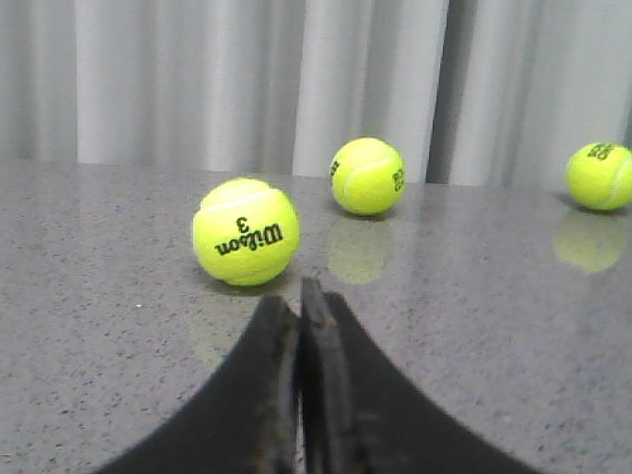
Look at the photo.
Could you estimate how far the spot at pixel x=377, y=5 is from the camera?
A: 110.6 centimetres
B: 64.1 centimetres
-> B
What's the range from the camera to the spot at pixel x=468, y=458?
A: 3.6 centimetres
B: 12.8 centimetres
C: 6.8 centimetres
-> C
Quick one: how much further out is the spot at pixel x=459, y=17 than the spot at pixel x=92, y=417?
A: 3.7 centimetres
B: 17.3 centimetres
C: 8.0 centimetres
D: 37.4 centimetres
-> D
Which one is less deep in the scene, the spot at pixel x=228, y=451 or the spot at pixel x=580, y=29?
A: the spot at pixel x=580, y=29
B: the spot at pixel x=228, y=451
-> B
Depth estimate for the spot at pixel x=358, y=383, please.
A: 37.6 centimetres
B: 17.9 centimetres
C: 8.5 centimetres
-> C
